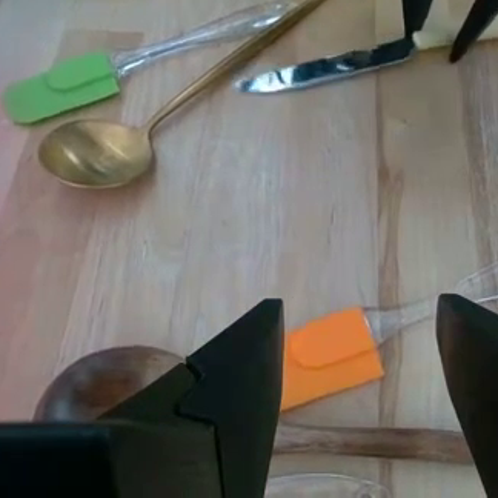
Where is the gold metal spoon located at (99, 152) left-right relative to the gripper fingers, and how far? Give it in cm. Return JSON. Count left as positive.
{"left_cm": 11.3}

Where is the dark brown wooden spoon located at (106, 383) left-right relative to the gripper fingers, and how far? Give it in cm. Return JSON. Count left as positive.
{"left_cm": 8.9}

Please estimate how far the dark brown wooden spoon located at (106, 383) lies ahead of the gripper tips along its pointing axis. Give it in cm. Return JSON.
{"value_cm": 6.3}

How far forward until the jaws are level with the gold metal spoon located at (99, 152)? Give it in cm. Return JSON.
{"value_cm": 14.2}

